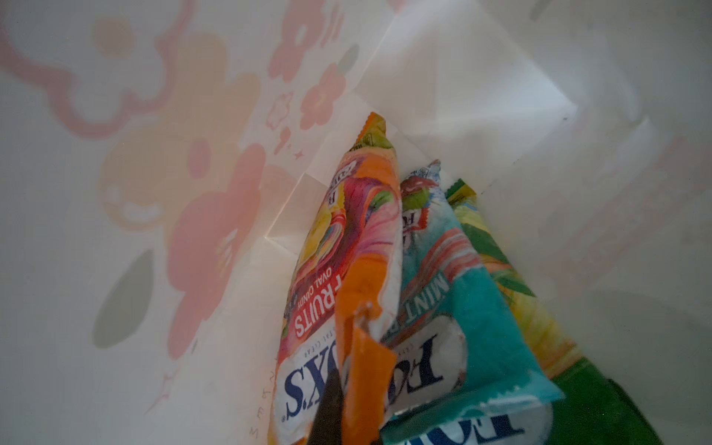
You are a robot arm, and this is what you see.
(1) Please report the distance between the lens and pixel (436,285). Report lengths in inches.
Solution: 5.4
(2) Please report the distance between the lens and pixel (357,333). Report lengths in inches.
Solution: 3.1
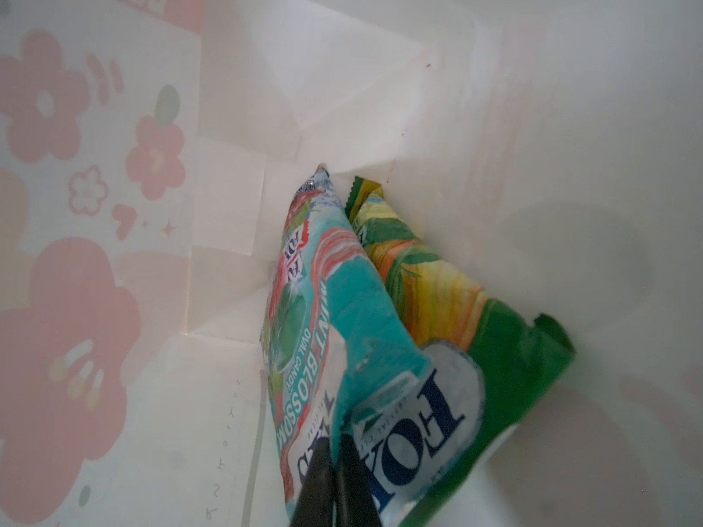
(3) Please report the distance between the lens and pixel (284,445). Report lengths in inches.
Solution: 4.5
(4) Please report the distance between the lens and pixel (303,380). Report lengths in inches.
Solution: 4.6
